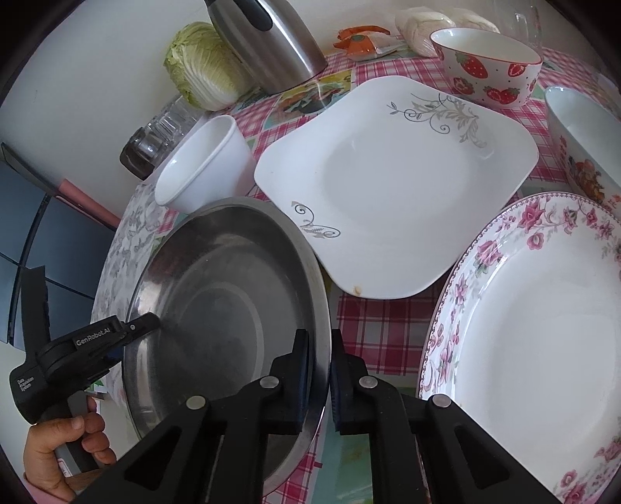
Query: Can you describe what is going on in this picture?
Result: A black gripper is at the rim of a round metal dish on a table crowded with plates, bowls, a kettle and a cabbage, while a hand holds another black device at the left.
Query: how far apart the spot at (135,259) and the round steel plate @ (217,302)
Result: 0.263 meters.
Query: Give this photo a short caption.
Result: Dishes and vegetables on a checked tablecloth
Query: Distance of the round steel plate @ (217,302) from the lens?
Result: 0.181 meters.
Query: What is the true 3D distance from the square white plate @ (388,186) to the spot at (232,278)?
Result: 0.135 meters.
Query: Tell me how far it is between the spot at (351,356) and the spot at (314,75).
Result: 0.401 meters.
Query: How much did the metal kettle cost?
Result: Can't tell from the photo
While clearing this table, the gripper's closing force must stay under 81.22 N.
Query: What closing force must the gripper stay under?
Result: 81.22 N
